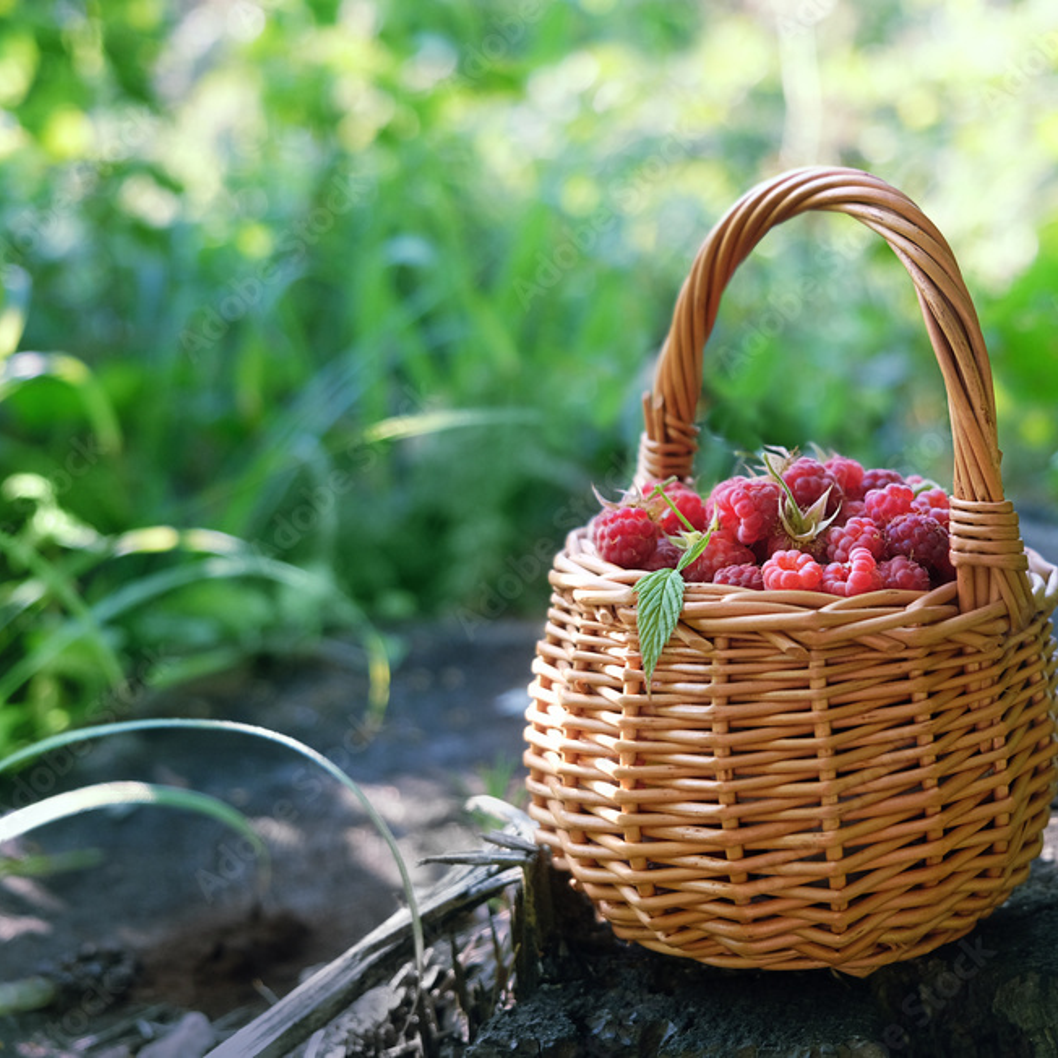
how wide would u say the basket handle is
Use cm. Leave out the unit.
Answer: 10
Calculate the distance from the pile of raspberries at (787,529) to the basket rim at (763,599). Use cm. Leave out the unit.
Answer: 4
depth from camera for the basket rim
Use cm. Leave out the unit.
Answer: 34
